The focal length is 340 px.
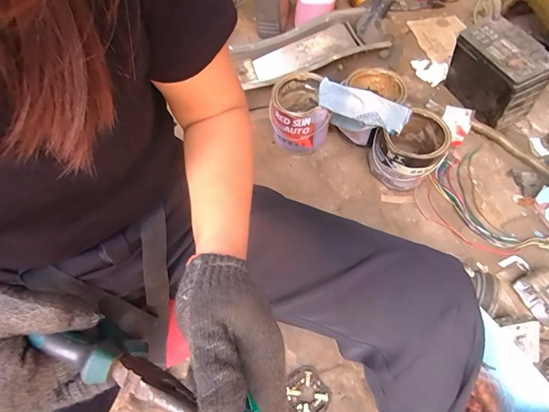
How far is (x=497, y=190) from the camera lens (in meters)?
0.925

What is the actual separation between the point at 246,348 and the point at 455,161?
0.954 meters

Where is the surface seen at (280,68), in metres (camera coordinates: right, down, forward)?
(0.018, -0.452, 1.134)

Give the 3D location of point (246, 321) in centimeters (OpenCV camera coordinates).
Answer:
(-1.7, 7.1, 21.1)

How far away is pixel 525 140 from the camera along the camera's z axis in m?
1.000

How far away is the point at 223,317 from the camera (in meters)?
0.211

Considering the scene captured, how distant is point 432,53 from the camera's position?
4.011 ft

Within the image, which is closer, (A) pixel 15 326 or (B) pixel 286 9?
(A) pixel 15 326

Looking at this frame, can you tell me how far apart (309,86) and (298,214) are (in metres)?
0.608

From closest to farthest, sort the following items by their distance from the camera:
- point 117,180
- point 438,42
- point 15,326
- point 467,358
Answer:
point 15,326 < point 117,180 < point 467,358 < point 438,42

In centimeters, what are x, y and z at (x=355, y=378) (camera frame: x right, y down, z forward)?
(16.3, 34.7, 69.3)

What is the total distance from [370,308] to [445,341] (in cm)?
7.8

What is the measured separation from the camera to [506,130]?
1033 millimetres

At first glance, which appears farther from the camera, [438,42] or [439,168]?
[438,42]

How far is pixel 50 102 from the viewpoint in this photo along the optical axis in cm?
18.2

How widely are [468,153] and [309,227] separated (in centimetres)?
74.6

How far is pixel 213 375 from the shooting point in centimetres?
18.5

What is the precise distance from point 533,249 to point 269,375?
0.886m

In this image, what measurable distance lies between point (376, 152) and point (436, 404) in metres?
0.613

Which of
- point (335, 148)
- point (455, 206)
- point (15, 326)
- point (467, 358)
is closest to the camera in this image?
point (15, 326)

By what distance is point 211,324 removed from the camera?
0.676 feet

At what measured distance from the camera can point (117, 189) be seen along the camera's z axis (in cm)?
34.5

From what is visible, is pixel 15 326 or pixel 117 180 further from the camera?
pixel 117 180
